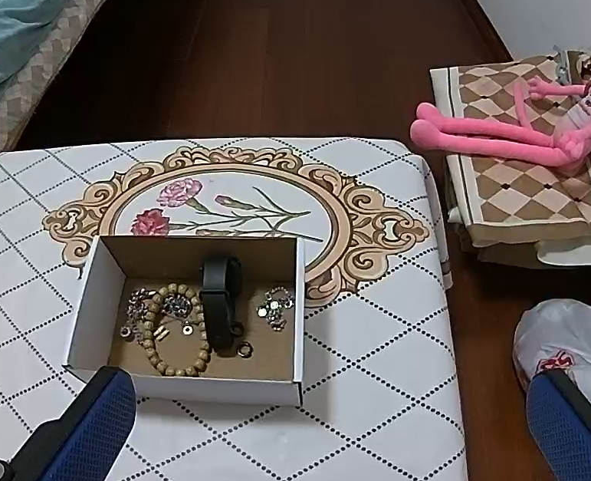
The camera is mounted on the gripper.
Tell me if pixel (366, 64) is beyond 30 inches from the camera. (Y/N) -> Y
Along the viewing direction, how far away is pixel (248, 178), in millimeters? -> Roughly 506 millimeters from the viewpoint.
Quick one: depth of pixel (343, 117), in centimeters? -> Around 122.1 centimeters.
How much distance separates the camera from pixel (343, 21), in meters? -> 1.497 meters or so.
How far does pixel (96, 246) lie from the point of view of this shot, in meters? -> It's roughly 0.376 meters from the lens.
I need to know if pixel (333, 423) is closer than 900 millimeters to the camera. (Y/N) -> Y
